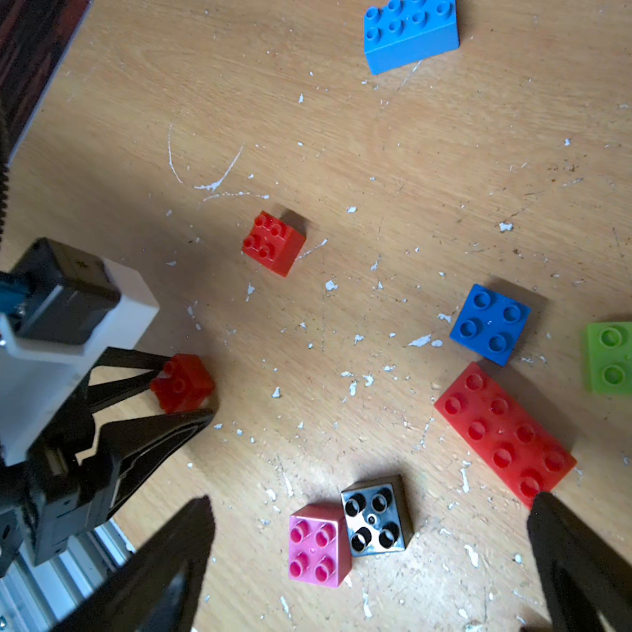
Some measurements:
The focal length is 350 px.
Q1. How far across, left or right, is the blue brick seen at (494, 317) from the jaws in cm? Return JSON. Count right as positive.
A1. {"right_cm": 6.9}

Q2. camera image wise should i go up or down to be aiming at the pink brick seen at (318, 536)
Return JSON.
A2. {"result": "down"}

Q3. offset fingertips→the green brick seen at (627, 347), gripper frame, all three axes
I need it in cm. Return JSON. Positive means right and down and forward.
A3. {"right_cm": 12.3, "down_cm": -0.1, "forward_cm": 7.9}

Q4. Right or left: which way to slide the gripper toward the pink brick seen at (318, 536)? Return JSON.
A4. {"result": "left"}

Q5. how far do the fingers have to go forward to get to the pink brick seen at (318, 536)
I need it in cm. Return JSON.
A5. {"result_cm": 6.2}

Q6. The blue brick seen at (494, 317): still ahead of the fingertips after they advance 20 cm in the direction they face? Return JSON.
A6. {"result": false}

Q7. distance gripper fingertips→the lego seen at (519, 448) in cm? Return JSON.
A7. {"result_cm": 11.0}

